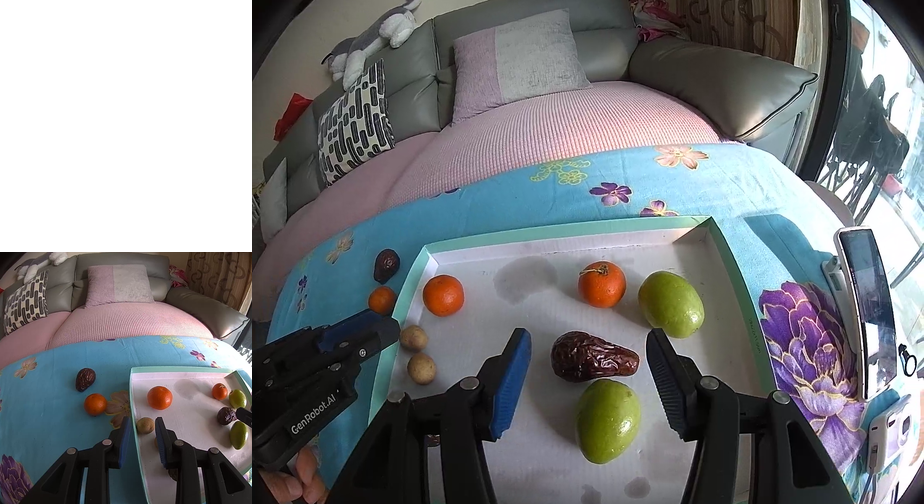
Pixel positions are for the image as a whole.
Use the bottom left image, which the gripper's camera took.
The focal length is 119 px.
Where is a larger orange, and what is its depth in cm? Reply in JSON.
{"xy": [159, 397], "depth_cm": 17.0}
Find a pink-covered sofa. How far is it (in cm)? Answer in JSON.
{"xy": [129, 320], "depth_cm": 38.4}
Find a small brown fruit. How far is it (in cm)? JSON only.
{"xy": [145, 425], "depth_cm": 15.2}
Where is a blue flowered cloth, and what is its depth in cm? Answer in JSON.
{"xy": [42, 426], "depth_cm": 14.3}
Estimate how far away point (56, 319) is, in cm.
45.4
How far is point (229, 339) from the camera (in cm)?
49.4
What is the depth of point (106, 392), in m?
0.203
